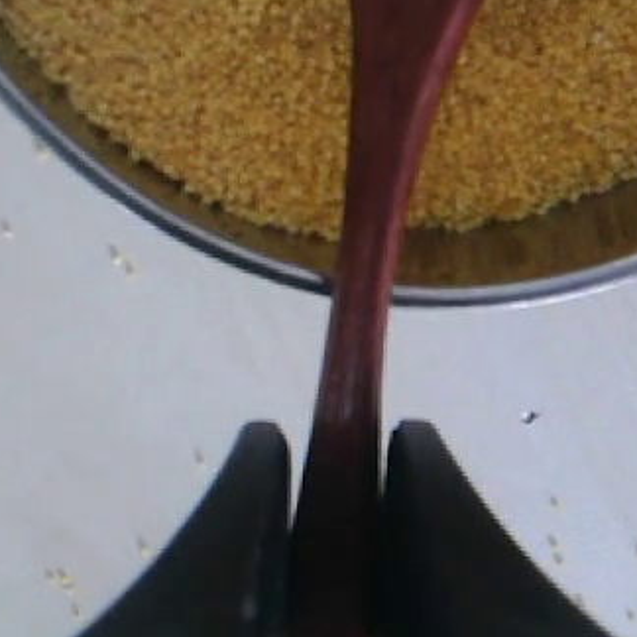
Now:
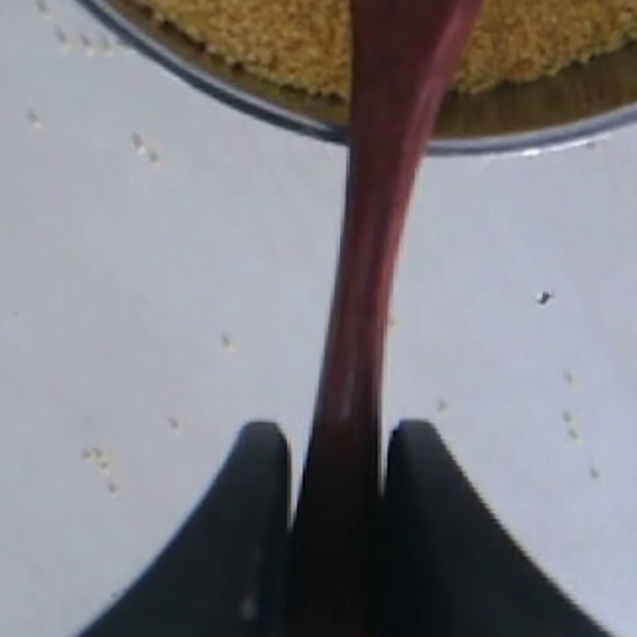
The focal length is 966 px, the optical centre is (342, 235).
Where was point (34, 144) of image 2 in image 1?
[6, 254]
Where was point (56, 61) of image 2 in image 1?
[31, 171]
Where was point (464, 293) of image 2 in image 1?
[449, 412]
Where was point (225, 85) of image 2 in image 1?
[202, 230]
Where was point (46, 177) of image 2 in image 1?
[17, 288]
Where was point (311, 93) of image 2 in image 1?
[292, 232]
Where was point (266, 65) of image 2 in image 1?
[245, 205]
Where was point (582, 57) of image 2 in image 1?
[572, 197]
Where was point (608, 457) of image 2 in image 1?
[596, 582]
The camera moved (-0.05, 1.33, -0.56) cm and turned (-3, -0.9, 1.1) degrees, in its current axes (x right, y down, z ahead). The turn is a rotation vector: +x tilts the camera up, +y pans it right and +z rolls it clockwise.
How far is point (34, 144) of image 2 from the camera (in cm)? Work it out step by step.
Match in image 1: (6, 254)
Lens distortion: small
Corrected for the turn = (6, 254) rotated by (3, 0.9, -1.1) degrees = (23, 210)
Shift in y = 210 − 144 = 66 px
Pixels from centre = 210 − 235 = -25 px
Depth = (focal length × move down − pixels from centre × move ahead) ÷ shift = (966 × 1.33 − (-25) × (-0.56)) ÷ 66 = (1284.78 − 14) ÷ 66 = 1270.78 ÷ 66 = 19.3 cm
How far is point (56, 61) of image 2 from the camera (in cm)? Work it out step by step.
Match in image 1: (31, 171)
Lens distortion: small
Corrected for the turn = (31, 171) rotated by (3, 0.9, -1.1) degrees = (45, 126)
Shift in y = 126 − 61 = 65 px
Pixels from centre = 126 − 235 = -109 px
Depth = (focal length × move down − pixels from centre × move ahead) ÷ shift = (966 × 1.33 − (-109) × (-0.56)) ÷ 65 = (1284.78 − 61.04) ÷ 65 = 1223.74 ÷ 65 = 18.8 cm
